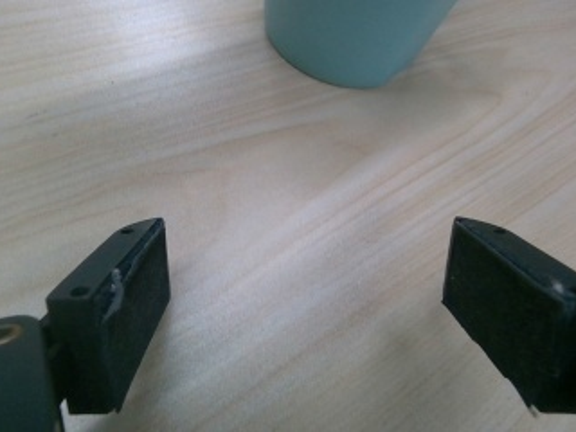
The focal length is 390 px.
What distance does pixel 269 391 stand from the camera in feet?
0.33

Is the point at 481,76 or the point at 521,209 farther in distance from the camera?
the point at 481,76

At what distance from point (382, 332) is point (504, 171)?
89 mm

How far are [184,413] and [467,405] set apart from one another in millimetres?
77

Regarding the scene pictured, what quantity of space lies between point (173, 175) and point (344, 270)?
0.207 ft

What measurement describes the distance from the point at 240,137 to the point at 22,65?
0.272ft

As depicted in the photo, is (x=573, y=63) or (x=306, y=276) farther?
(x=573, y=63)

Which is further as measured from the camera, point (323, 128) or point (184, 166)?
point (323, 128)

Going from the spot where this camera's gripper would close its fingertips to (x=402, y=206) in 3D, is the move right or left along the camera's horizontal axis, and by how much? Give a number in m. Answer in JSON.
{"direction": "right", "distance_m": 0.036}

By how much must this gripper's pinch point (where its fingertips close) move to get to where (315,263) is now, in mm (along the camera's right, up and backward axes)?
(4, -7, -8)

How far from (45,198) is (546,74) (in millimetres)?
227

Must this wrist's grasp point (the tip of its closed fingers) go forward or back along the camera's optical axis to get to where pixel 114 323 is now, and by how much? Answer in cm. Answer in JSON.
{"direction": "back", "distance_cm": 4.8}

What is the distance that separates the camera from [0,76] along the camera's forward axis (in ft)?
0.43

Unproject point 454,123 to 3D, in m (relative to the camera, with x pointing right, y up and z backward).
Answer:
(0.070, 0.039, -0.167)

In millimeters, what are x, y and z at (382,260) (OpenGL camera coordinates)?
(30, -14, -128)

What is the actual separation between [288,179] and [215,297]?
0.05m

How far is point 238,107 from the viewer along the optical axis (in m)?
0.15

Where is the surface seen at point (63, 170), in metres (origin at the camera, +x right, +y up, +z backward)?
(-0.071, 0.014, -0.120)

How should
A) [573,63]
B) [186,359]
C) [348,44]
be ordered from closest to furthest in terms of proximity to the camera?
[186,359] < [348,44] < [573,63]

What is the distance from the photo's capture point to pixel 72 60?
0.14 meters

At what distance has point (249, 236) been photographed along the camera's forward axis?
0.12 m

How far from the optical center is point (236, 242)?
0.12m

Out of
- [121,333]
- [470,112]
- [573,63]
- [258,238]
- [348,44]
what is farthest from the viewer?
[573,63]

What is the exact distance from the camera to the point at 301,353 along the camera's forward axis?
108mm

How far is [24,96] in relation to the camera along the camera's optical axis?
130 mm

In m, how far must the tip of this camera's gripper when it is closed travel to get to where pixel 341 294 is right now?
0.02

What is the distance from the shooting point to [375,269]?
0.12m
